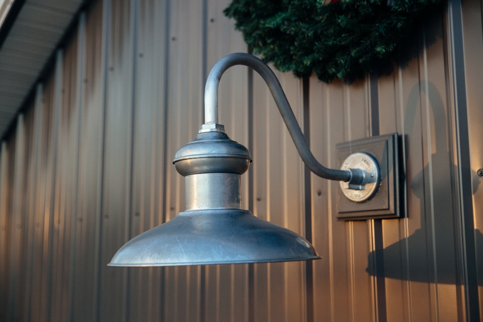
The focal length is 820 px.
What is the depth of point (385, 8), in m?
1.926
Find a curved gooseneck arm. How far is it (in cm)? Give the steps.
Pixel: (281, 107)
Opposite edges: (215, 64), (361, 181)
Apparent span = √((361 - 215)² + (181 - 64)²) = 187 px
Real span ≈ 36.2 cm
Depth = focal length · real span / apparent span = 820 · 36.2 / 187 = 158.7 cm
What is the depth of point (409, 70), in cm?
198.9
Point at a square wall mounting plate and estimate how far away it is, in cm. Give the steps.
Pixel: (387, 179)
Opposite edges: (370, 218), (381, 135)
Apparent span = √((381 - 370)² + (218 - 135)²) = 84 px
Real span ≈ 20.3 cm
Depth = focal length · real span / apparent span = 820 · 20.3 / 84 = 198.2 cm
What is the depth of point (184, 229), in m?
1.253
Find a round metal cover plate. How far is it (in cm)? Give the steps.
Pixel: (368, 168)
Opposite edges: (359, 202), (362, 153)
Apparent span = √((362 - 359)² + (202 - 153)²) = 49 px
Real span ≈ 12.1 cm
Depth = focal length · real span / apparent span = 820 · 12.1 / 49 = 202.5 cm
